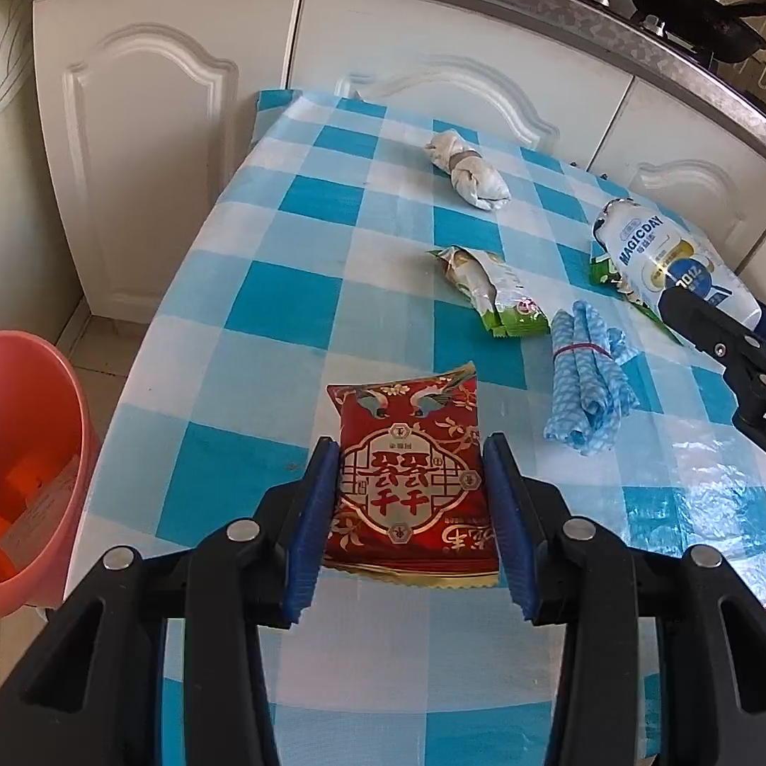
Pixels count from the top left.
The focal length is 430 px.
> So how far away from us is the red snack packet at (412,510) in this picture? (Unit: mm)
about 106 millimetres
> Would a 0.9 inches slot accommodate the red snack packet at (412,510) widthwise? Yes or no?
no
